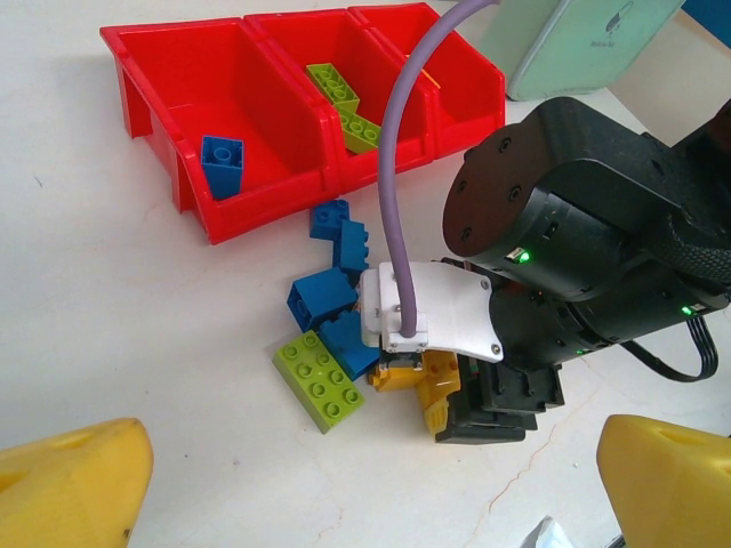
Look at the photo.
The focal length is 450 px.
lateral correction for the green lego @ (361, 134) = Left by 9 mm.
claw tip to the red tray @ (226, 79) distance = 420 mm.
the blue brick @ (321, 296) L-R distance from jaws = Left by 35 mm.
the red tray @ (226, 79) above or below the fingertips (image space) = Above.
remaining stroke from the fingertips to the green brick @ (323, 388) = 165 mm.
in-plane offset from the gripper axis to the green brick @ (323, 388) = Left by 31 mm, then down by 125 mm.
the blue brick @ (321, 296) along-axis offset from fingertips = 214 mm.
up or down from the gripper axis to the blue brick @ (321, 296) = Down.
